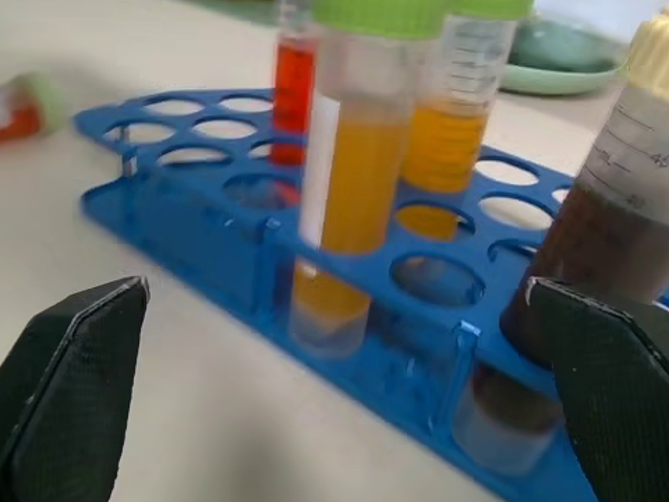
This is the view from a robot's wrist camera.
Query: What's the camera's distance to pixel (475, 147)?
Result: Roughly 210 millimetres
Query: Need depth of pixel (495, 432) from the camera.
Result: Roughly 157 millimetres
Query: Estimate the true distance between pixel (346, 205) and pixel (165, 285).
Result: Roughly 94 millimetres
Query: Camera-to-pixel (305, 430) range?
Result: Roughly 169 millimetres
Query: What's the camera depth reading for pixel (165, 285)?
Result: Roughly 216 millimetres
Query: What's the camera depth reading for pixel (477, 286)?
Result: Roughly 172 millimetres
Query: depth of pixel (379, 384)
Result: Roughly 183 millimetres
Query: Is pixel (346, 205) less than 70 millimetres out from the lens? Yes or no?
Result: No
